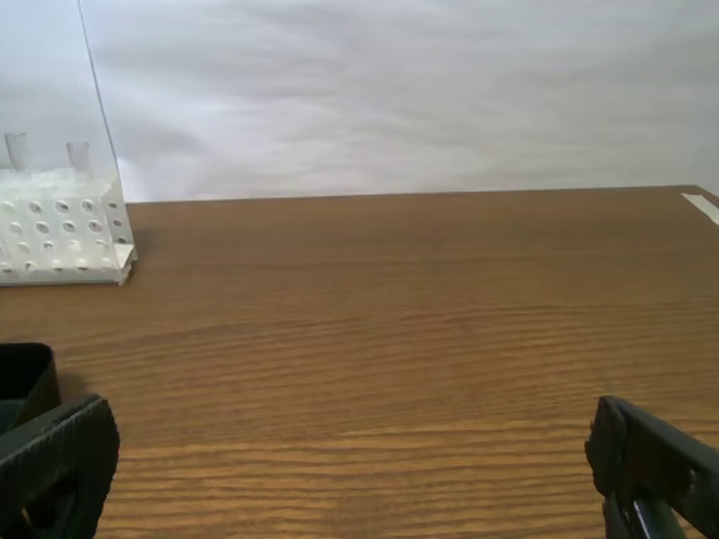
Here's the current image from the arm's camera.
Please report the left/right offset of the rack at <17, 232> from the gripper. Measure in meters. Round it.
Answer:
Left: 0.31 m.
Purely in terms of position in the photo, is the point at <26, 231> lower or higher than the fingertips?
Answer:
Higher.
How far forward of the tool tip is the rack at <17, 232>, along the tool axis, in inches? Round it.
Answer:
11 in.
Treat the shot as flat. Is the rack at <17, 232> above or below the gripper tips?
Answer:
Above.
